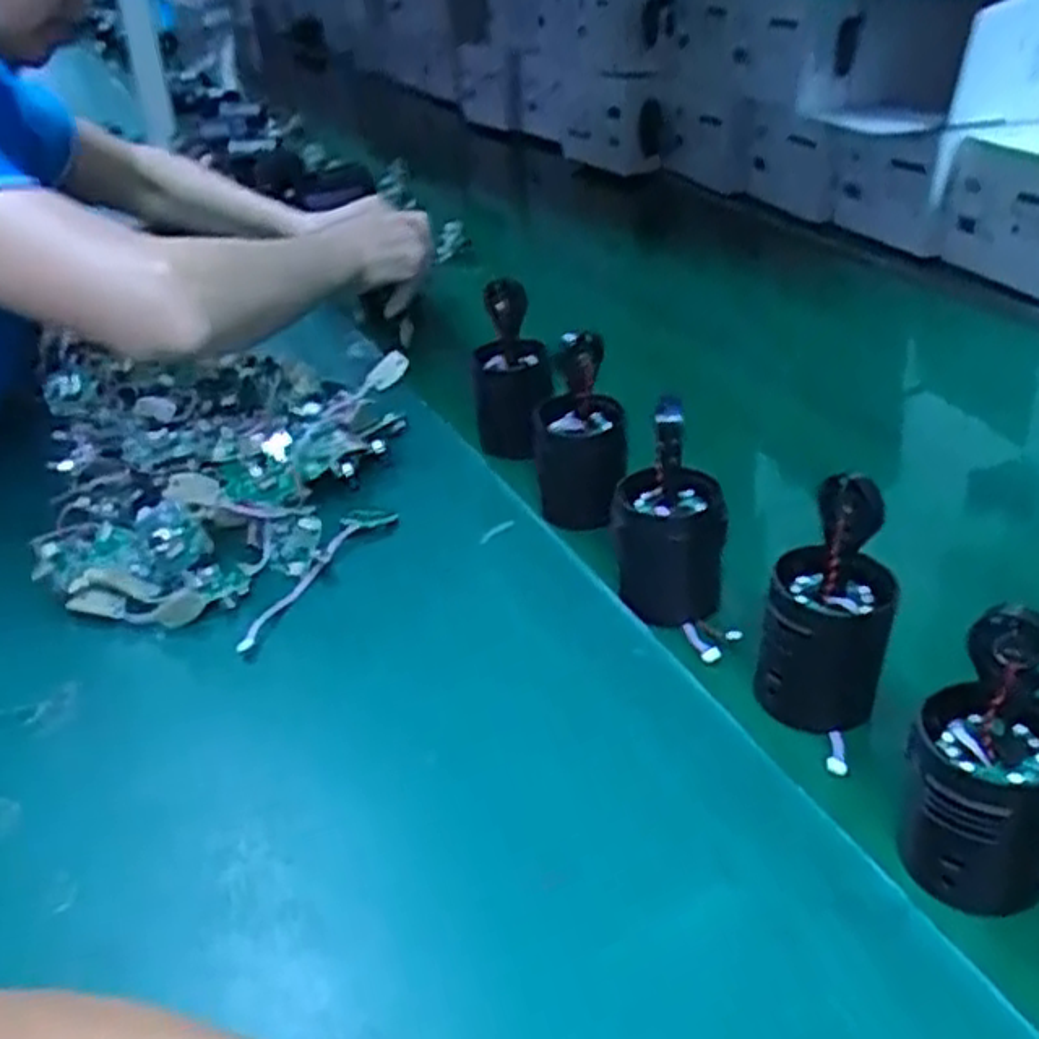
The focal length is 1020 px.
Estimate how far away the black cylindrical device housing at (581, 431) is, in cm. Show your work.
Edges: (581, 331), (581, 531)
Actual size ≈ 12.0 cm
Size in pixels = 531 - 331 = 200 px
Depth = focal length · actual size / size in pixels = 1020 · 12.0 / 200 = 61.2 cm
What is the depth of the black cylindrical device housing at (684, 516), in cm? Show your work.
Edges: (671, 399), (704, 663)
Actual size ≈ 13.5 cm
Size in pixels = √((704 - 671)² + (663 - 399)²) = 266 px
Depth = focal length · actual size / size in pixels = 1020 · 13.5 / 266 = 51.8 cm
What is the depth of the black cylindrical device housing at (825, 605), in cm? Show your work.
Edges: (853, 475), (810, 733)
Actual size ≈ 11.6 cm
Size in pixels = √((853 - 810)² + (733 - 475)²) = 262 px
Depth = focal length · actual size / size in pixels = 1020 · 11.6 / 262 = 45.2 cm
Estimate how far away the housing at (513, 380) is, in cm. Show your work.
Edges: (513, 279), (513, 460)
Actual size ≈ 12.5 cm
Size in pixels = 460 - 279 = 181 px
Depth = focal length · actual size / size in pixels = 1020 · 12.5 / 181 = 70.4 cm
